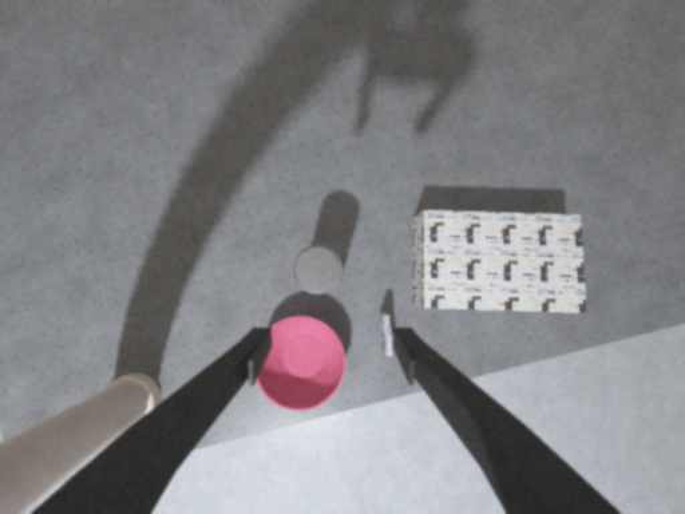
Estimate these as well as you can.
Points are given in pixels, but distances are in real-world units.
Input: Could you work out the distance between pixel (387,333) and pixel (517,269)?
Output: 22 cm
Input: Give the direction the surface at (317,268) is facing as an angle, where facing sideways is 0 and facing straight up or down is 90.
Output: 90°
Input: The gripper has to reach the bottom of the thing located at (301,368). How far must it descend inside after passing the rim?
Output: 4 cm
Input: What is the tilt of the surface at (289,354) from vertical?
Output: 89°
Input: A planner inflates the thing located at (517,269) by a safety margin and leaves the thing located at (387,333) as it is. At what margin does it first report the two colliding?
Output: 5 cm
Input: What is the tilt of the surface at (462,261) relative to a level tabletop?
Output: 0°
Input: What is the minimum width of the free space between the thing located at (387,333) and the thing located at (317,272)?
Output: 9 cm
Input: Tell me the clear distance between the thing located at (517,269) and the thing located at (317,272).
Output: 13 cm
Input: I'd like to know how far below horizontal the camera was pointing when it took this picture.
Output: 84°
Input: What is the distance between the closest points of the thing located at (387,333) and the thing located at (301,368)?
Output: 7 cm
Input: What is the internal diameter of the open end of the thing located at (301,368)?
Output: 14 cm
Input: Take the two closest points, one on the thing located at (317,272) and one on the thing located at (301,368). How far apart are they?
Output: 4 cm
